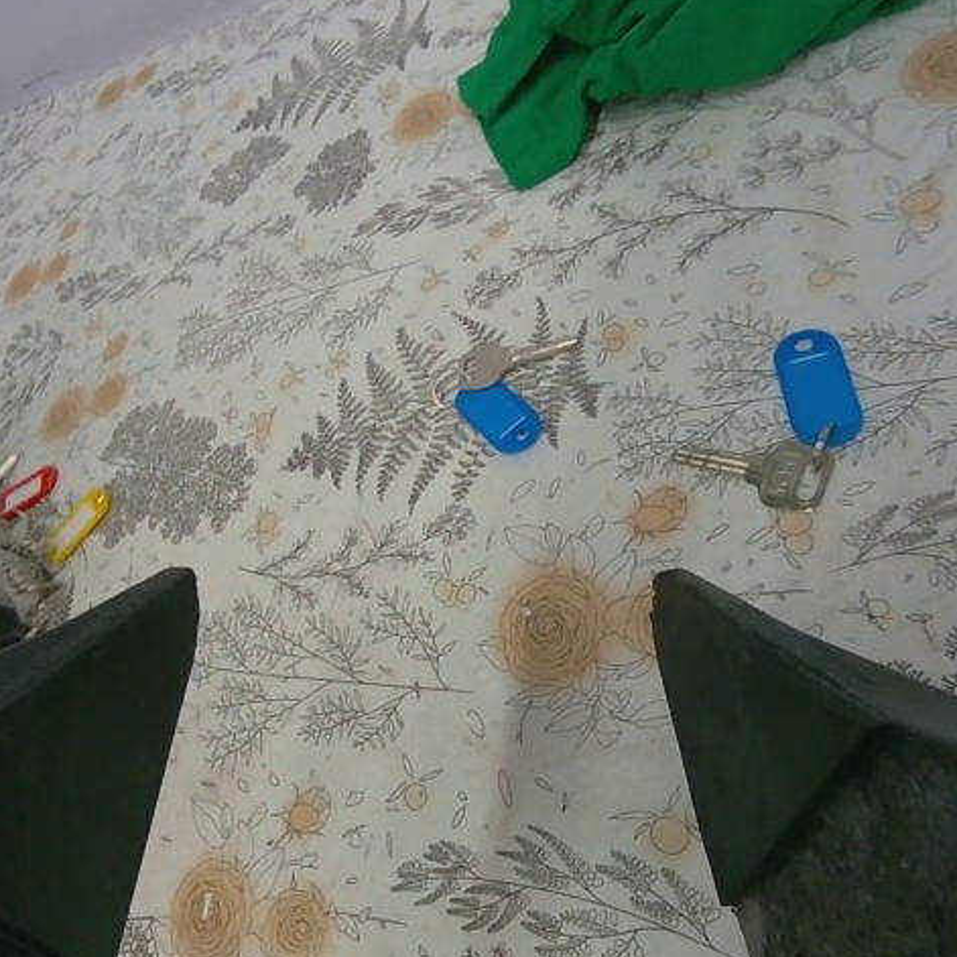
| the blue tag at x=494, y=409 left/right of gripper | right |
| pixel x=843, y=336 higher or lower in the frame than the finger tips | higher |
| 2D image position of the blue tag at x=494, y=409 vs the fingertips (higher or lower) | higher |
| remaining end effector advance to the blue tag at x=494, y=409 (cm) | 15.7 |
